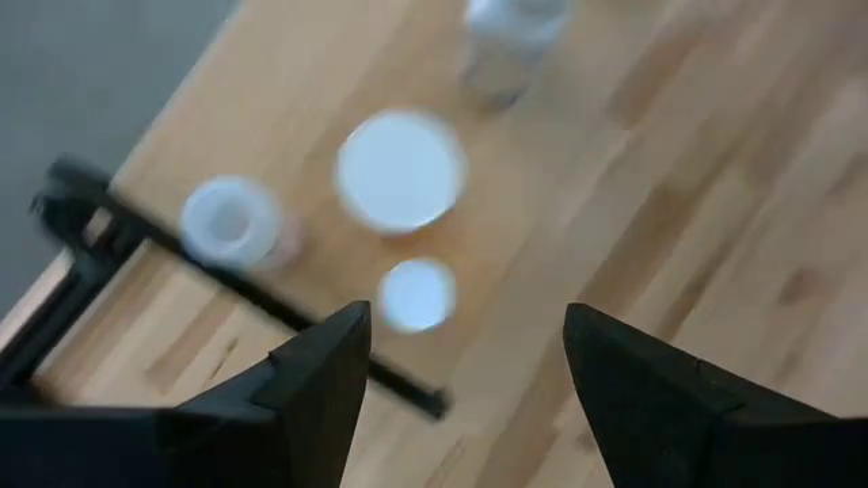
Query: For a vector drawn from the small pink bottle located at (239,227) to the orange bottle located at (400,171) in image coordinates, does its horizontal component point right or left?
a. right
b. left
Result: a. right
Query: To help a person at the camera spot the orange bottle located at (400,171), should I tell them it's left or right of the small pink bottle located at (239,227)?
a. left
b. right
Result: b. right
